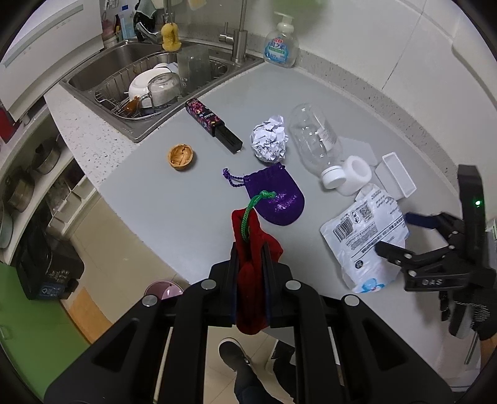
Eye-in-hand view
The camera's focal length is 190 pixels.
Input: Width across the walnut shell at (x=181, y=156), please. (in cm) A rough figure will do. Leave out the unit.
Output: 4
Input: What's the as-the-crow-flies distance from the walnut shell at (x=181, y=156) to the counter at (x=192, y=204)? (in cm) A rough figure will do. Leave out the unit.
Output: 7
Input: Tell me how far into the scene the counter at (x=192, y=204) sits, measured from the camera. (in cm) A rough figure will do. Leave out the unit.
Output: 22
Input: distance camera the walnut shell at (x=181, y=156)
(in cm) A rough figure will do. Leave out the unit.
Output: 24
